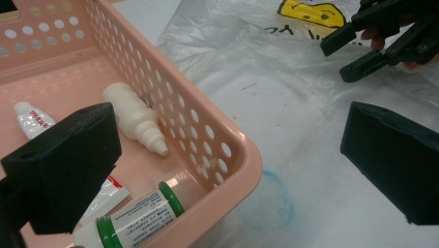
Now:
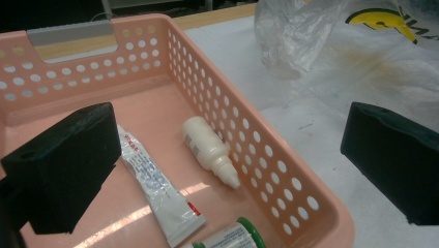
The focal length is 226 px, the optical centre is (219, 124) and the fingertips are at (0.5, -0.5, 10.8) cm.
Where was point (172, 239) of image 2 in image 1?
[85, 218]
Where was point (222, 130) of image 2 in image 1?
[147, 94]
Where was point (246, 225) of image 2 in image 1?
[164, 190]
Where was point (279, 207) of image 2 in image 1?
[205, 166]
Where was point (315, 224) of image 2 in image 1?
[231, 172]
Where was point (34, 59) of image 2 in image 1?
out of view
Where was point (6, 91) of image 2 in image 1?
out of view
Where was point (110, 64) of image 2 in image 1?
[15, 36]
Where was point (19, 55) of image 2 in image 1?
out of view
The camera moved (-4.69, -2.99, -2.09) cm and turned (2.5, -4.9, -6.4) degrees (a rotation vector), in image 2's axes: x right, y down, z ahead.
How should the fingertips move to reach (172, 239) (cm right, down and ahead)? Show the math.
Same point in image 1: (85, 218)
Lens distortion: small
Without the rotation = (85, 218) rotated by (-2.5, 4.9, 6.4) degrees = (98, 211)
Disparity in x = 98 - 172 = -74 px
Pixels from centre = 98 - 219 = -121 px
Depth = (focal length × move right - pixels from centre × move ahead) / disparity = (226 × (-4.69) - (-121) × (-2.09)) / (-74) = (-1059.94 - 252.89) / (-74) = -1312.83 / (-74) = 17.7 cm
Right of the camera = (x - centre x) × depth / focal length = (172 - 219) × 17.7 / 226 = -3.7 cm
Down from the camera = (y - centre y) × depth / focal length = (239 - 124) × 17.7 / 226 = 9.0 cm
Offset = (right, down, depth) - fingertips = (-3.7, 9.0, 17.7) - (0.5, -0.5, 10.8) = (-4.2, 9.5, 6.9) cm
Between the fingers? no
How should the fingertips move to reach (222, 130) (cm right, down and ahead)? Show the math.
Same point in image 1: (147, 94)
Lens distortion: small
Without the rotation = (147, 94) rotated by (-2.5, 4.9, 6.4) degrees = (171, 98)
Disparity in x = 171 - 222 = -51 px
Pixels from centre = 171 - 219 = -48 px
Depth = (focal length × move right - pixels from centre × move ahead) / disparity = (226 × (-4.69) - (-48) × (-2.09)) / (-51) = (-1059.94 - 100.32) / (-51) = -1160.26 / (-51) = 22.8 cm
Right of the camera = (x - centre x) × depth / focal length = (222 - 219) × 22.8 / 226 = 0.3 cm
Down from the camera = (y - centre y) × depth / focal length = (130 - 124) × 22.8 / 226 = 0.6 cm
Offset = (right, down, depth) - fingertips = (0.3, 0.6, 22.8) - (0.5, -0.5, 10.8) = (-0.2, 1.1, 12.0) cm
Between the fingers? no
